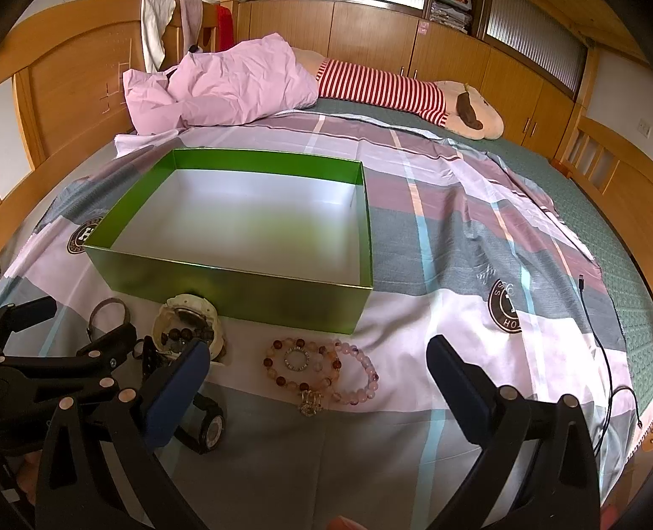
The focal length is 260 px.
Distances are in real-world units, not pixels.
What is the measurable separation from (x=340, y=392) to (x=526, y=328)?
0.25 metres

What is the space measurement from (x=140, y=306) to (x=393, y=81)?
1052 mm

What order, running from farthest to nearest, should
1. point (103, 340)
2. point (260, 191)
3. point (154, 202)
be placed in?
point (260, 191)
point (154, 202)
point (103, 340)

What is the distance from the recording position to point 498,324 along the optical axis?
25.2 cm

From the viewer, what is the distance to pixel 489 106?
0.80m

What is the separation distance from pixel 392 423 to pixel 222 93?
2.344ft

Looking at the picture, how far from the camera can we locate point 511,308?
0.25m

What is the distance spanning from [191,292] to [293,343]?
0.325 feet

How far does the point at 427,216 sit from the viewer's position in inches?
14.91

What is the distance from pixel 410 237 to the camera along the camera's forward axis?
0.34 metres

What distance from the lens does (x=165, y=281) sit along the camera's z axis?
0.19 m

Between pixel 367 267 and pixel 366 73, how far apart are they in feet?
3.13

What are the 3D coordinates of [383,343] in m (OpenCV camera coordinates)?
(0.052, 0.072, 0.229)

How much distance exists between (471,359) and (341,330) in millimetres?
140

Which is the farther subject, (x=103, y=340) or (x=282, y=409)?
(x=282, y=409)

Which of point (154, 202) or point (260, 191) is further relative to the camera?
point (260, 191)

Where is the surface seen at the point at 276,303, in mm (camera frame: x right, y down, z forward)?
(-39, 31, 202)

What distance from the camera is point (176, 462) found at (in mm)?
131

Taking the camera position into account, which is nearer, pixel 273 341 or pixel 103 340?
pixel 103 340

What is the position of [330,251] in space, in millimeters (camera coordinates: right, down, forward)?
(5, -16, 299)

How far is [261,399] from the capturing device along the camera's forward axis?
0.18 metres

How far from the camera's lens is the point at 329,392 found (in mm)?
194

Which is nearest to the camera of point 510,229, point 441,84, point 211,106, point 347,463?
point 347,463
